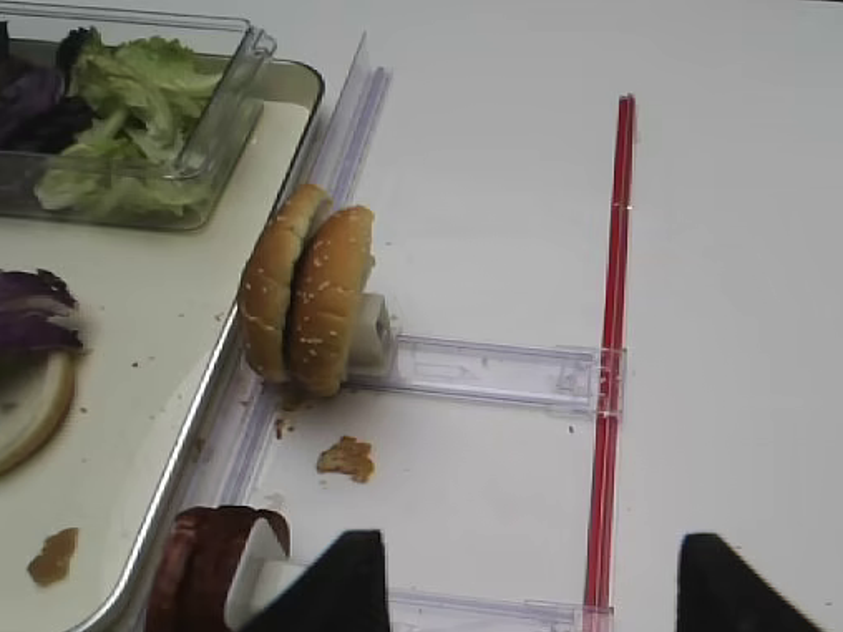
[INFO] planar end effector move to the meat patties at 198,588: 12 cm to the left, 11 cm down.
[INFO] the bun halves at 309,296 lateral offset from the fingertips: 9 cm to the left.
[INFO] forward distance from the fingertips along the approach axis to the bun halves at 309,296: 21 cm.
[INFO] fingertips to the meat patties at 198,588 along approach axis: 13 cm.
